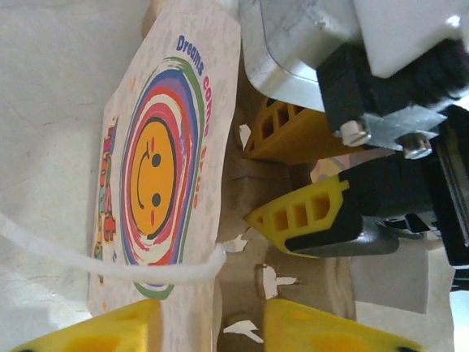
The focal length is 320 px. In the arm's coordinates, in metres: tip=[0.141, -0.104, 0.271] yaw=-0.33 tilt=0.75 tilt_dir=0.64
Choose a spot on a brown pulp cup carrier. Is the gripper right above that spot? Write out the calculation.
Brown pulp cup carrier: pixel (296, 284)
Going straight down, the gripper lands at: (92, 263)
Gap right in the picture ≈ 0.083 m
Gap up in the picture ≈ -0.002 m
Picture right, in the arm's axes = (cos(yaw), sin(yaw)) = (cos(-0.33), sin(-0.33)) = (0.946, -0.324)
Picture up, in the arm's axes = (-sin(yaw), cos(yaw)) = (0.324, 0.946)
Move = gap right × picture right + gap up × picture up = 0.083 × (0.946, -0.324) + (-0.002) × (0.324, 0.946) = (0.078, -0.029) m
Goal = tip + move = (0.141, -0.104) + (0.078, -0.029) = (0.219, -0.133) m
Length of the move = √(0.078² + (-0.029)²) = 0.083 m
Lined up (within 0.02 m)? 0.083 ≥ 0.02, so no
